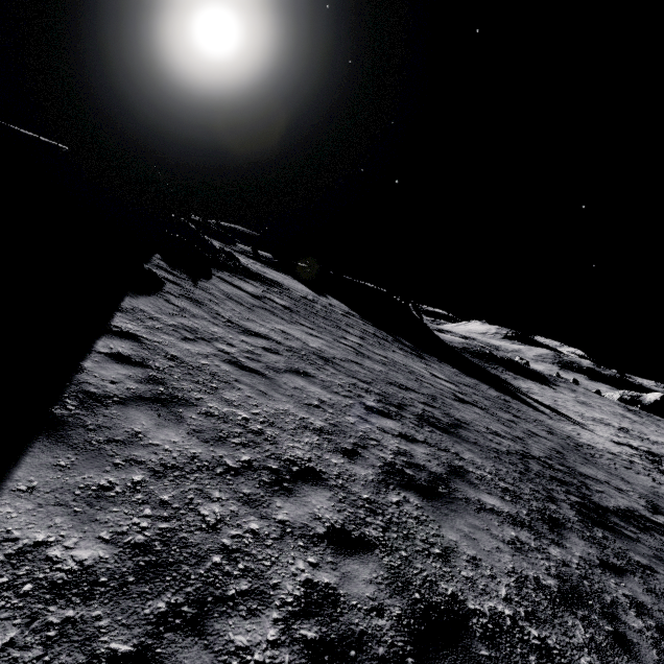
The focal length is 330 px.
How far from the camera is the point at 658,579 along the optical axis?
6552 millimetres

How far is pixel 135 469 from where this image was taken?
3367mm

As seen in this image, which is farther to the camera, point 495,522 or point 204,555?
point 495,522

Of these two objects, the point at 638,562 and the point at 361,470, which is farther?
the point at 638,562

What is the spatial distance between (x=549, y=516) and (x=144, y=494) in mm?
7863

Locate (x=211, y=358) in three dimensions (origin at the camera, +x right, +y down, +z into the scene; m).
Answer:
(-2.44, 0.55, 6.76)

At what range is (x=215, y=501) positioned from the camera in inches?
136

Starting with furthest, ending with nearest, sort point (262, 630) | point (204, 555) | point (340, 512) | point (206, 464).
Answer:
1. point (340, 512)
2. point (206, 464)
3. point (204, 555)
4. point (262, 630)

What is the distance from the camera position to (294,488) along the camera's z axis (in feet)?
13.8

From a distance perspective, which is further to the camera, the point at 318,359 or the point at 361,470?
the point at 318,359

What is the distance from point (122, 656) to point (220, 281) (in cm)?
1344

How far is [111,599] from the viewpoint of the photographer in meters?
2.26

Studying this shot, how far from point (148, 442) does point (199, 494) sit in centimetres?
91

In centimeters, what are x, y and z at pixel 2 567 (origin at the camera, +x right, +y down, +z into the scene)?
(-213, 153, 216)

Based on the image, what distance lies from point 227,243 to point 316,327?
102 ft

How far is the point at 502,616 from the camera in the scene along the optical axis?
12.4 ft

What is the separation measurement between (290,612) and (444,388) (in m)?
14.0

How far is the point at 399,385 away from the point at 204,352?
24.1 feet

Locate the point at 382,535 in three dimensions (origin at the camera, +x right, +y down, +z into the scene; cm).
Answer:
(62, 252, 413)

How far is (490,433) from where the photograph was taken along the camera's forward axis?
1147cm

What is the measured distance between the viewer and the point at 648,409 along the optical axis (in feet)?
244

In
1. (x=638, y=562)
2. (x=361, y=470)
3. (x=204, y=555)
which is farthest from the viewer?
(x=638, y=562)

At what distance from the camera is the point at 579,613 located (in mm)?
4456
